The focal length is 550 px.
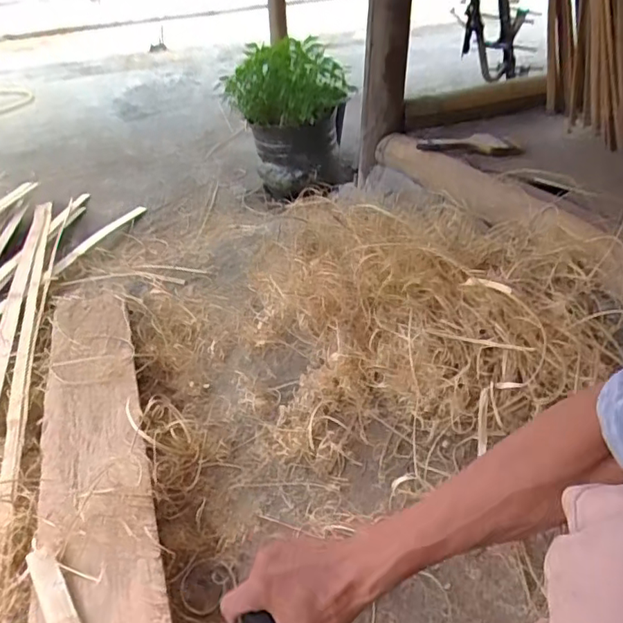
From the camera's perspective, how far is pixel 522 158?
1.12 metres

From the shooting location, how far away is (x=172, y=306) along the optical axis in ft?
3.37

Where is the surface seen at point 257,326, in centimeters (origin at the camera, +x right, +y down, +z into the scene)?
(-9.1, 2.5, 93.3)

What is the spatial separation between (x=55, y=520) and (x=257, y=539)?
228mm

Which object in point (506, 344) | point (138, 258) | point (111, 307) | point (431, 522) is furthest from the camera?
point (138, 258)

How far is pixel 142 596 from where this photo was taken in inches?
20.48

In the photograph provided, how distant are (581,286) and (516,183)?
0.31 metres

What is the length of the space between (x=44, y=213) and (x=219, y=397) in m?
0.85

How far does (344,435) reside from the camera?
0.72m

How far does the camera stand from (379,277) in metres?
0.88

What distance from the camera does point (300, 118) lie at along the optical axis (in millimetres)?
1305

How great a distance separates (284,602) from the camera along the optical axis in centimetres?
42.9

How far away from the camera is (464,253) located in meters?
0.91

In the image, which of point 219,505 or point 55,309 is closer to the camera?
point 219,505

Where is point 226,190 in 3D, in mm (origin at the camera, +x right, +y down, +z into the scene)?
(-242, -343, 1552)

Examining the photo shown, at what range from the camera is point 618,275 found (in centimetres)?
77.5

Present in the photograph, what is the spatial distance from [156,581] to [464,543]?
11.96 inches

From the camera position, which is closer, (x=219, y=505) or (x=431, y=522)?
(x=431, y=522)

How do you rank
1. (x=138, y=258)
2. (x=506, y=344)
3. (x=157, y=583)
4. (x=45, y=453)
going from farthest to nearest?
1. (x=138, y=258)
2. (x=506, y=344)
3. (x=45, y=453)
4. (x=157, y=583)

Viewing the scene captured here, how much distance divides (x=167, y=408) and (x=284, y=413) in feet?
0.53

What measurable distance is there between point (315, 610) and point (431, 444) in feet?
1.23

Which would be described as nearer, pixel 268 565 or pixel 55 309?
pixel 268 565

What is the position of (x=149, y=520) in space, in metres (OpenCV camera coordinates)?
(-0.174, 0.225, 0.590)
